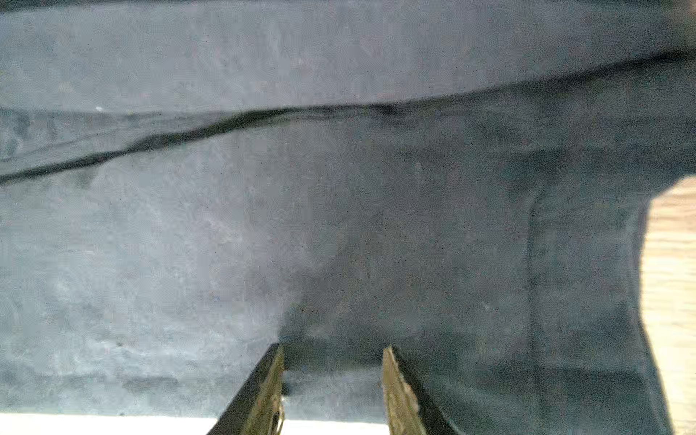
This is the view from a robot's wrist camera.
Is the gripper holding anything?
Nothing is visible between the gripper's open fingers, though they may be touching the dark fabric's edge.
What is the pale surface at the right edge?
Light wood-grain surface
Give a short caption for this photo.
A gripper's open fingers near the edge of a dark, folded piece of fabric on a light surface.
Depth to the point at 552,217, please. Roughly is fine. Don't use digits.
seventy-eight millimetres
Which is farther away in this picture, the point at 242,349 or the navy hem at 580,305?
the point at 242,349
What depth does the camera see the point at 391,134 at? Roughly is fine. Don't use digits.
eighty millimetres
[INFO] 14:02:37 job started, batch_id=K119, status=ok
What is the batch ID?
The batch ID is K119.
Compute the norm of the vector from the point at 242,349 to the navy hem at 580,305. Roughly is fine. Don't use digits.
one hundred twenty-five millimetres
